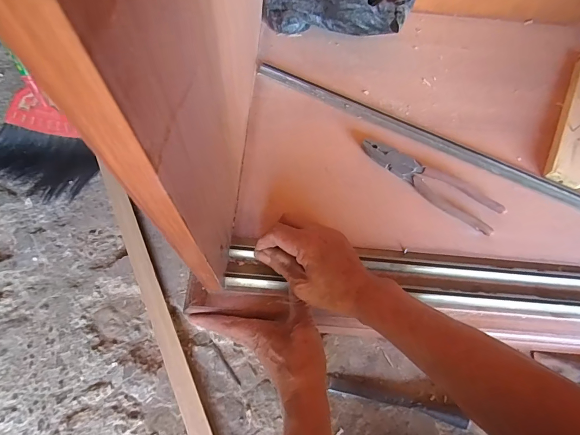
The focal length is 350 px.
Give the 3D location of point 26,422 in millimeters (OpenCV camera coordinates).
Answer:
(-344, 266, 460)

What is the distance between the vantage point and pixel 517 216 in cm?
45.2

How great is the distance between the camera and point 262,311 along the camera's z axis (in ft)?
1.356

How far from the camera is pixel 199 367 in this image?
502 mm

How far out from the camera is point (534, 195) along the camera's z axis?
0.465 meters

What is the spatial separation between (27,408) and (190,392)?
216 millimetres

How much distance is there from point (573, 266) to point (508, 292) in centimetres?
9.4

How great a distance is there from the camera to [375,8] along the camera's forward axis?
1.653 ft

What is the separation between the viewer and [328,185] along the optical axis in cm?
46.4

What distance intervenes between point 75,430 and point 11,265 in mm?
265

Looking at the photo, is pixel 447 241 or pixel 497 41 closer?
pixel 447 241

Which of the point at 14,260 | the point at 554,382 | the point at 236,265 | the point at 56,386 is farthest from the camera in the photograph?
the point at 14,260

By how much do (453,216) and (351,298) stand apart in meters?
0.199

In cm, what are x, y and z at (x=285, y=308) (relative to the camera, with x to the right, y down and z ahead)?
(-0.6, 10.5, 41.1)

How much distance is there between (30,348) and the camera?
49.2cm

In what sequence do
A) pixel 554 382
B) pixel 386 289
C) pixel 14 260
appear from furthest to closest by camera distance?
pixel 14 260 > pixel 386 289 > pixel 554 382

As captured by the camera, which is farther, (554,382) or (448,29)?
(448,29)

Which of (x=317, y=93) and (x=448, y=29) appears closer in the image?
(x=317, y=93)

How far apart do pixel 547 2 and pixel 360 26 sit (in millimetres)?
338

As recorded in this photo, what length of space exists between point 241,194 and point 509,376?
0.327 metres

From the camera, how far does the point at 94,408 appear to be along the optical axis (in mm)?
469

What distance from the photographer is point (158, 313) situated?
507 mm

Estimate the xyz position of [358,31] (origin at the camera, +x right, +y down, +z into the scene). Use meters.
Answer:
(0.107, -0.295, 0.533)
